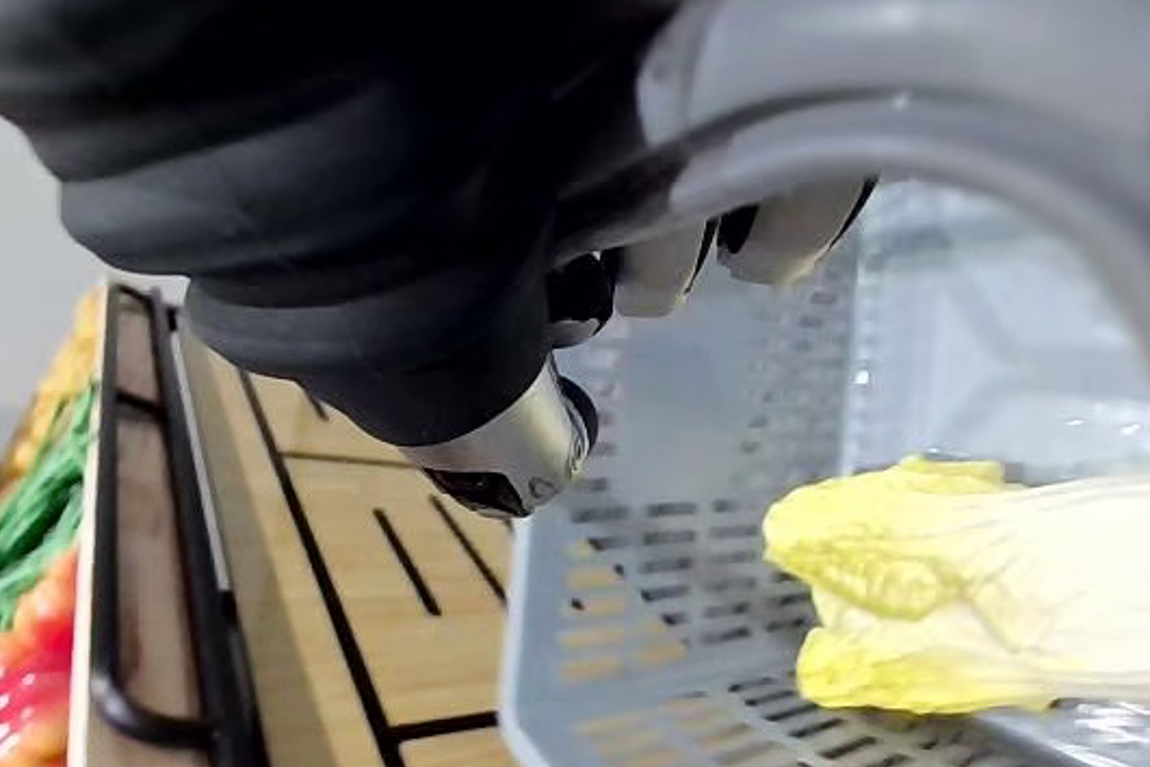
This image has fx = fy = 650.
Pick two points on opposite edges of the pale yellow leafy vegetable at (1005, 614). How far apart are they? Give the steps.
Real size ≈ 8.2 cm
Edge pixels: (1005, 484), (1005, 705)
Apparent size = 705 - 484 = 221 px
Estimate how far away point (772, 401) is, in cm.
34.5
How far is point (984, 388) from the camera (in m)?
0.310
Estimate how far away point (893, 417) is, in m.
0.350
